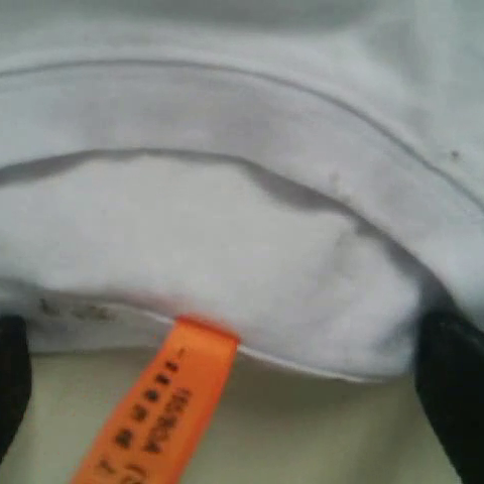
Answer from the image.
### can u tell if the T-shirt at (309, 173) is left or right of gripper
right

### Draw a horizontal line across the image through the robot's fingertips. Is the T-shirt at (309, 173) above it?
yes

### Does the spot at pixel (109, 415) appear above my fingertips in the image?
no

